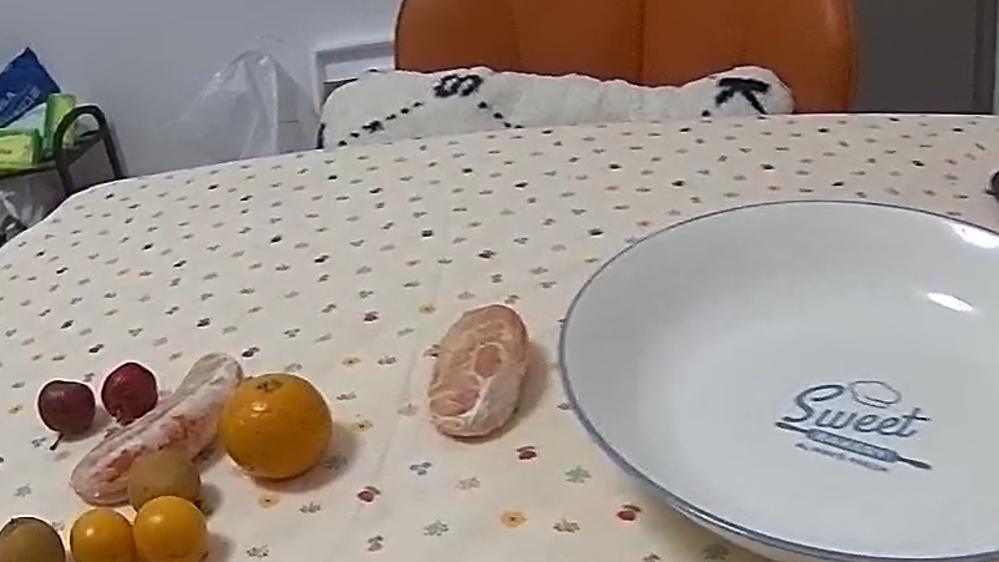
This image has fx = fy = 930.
<question>What's the distance to the white bowl @ (x=855, y=389) from the camera position? (Unit: inches) No need to be exact.</question>
<answer>About 12 inches.</answer>
<question>Does the small orange @ (x=274, y=429) fit in 0.9 inches of space side to side?</question>
<answer>no</answer>
